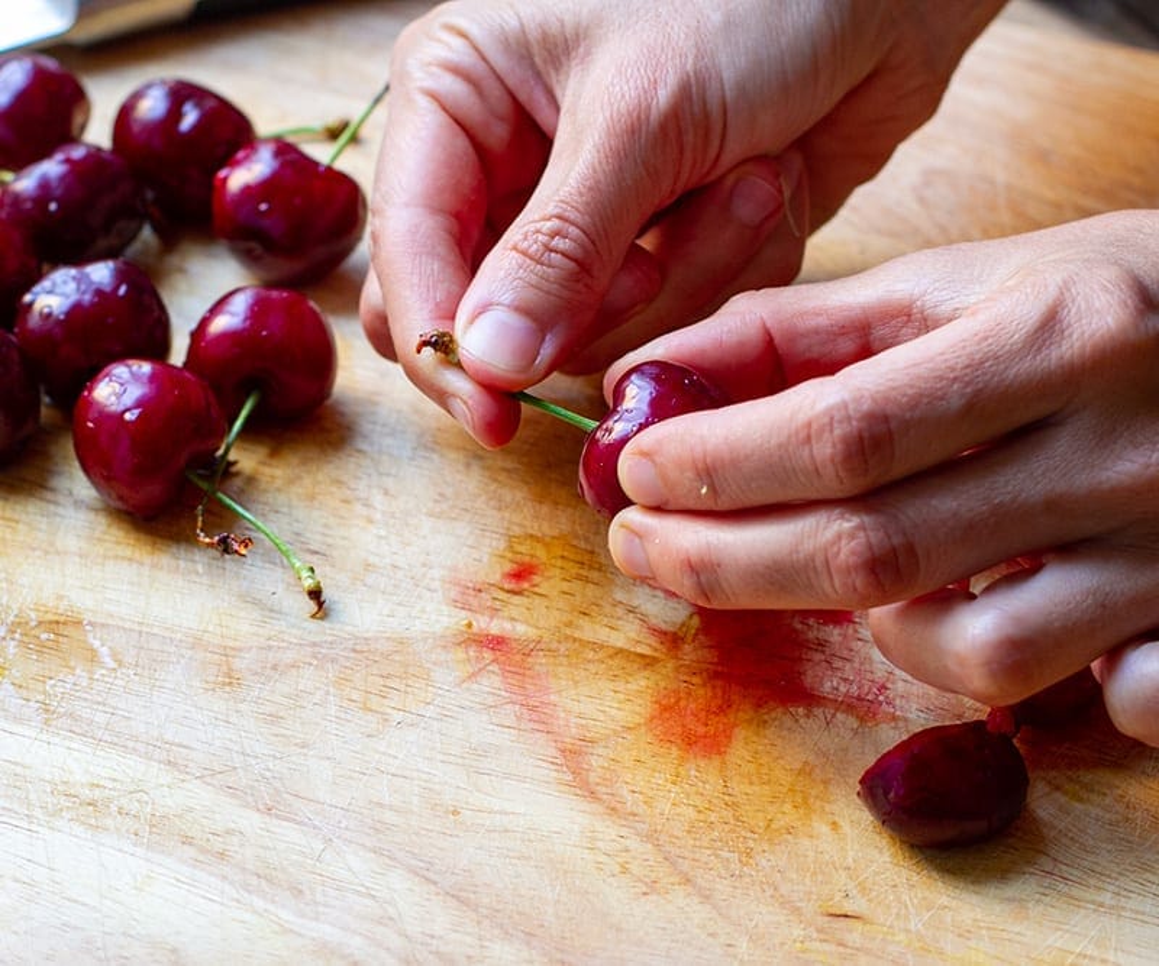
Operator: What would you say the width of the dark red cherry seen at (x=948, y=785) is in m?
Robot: 0.024
